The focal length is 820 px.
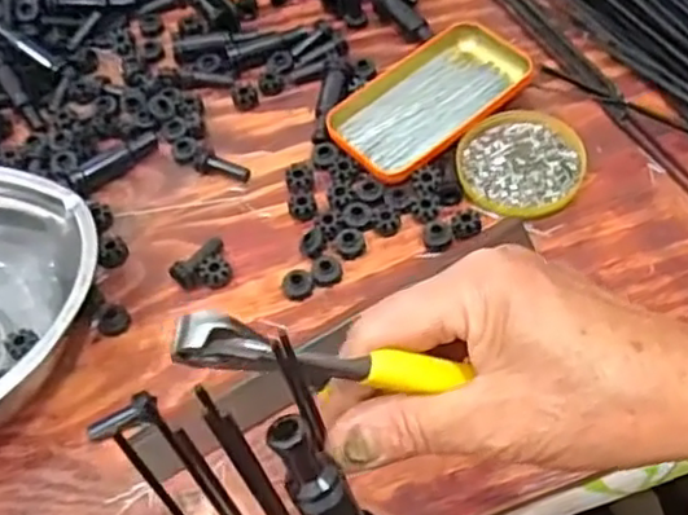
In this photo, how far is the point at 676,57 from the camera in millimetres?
580

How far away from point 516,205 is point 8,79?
0.393 meters

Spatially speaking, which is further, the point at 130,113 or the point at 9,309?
the point at 130,113

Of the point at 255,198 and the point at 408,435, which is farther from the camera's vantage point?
the point at 255,198

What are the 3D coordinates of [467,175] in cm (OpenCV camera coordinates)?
(8.3, -5.5, 55.1)

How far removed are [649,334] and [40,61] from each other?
1.780 feet

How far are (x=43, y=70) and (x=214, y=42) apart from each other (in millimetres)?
132

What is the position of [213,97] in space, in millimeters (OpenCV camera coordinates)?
(-98, -120, 621)

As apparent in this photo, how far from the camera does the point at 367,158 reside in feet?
1.831

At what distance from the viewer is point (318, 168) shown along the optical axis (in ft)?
1.859

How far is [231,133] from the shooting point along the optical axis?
0.610 meters

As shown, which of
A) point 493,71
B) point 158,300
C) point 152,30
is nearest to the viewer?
point 158,300

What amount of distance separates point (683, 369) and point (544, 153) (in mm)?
332

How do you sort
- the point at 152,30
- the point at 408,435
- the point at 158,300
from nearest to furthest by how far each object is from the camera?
the point at 408,435 < the point at 158,300 < the point at 152,30

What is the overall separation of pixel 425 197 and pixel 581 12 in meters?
0.213

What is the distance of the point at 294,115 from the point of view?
0.614 meters

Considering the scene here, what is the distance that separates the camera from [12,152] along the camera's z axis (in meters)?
0.608

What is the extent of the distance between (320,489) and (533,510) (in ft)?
0.772

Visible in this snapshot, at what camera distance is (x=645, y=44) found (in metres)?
0.593

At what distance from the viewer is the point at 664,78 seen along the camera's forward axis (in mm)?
578

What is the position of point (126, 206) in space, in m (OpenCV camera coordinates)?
(-0.150, -0.035, 0.578)

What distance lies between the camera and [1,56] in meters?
0.645

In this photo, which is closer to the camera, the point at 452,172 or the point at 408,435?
the point at 408,435
